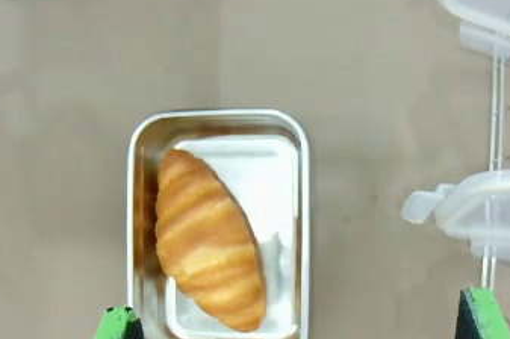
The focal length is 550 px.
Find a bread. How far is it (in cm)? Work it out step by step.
Location: (208, 250)
Edges: (171, 150), (235, 328)
Span in pixels = sqrt((235 - 171)^2 + (328 - 150)^2) = 189 px
Actual span: about 14.0 cm
Depth = focal length * actual span / span in pixels = 550 * 14.0 / 189 = 40.7 cm
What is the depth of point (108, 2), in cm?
44.1
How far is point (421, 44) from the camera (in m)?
0.415
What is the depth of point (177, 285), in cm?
42.3
